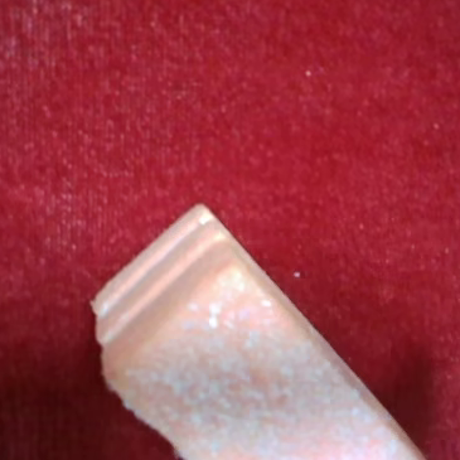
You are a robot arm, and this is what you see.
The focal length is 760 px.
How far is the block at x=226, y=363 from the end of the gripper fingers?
12 millimeters
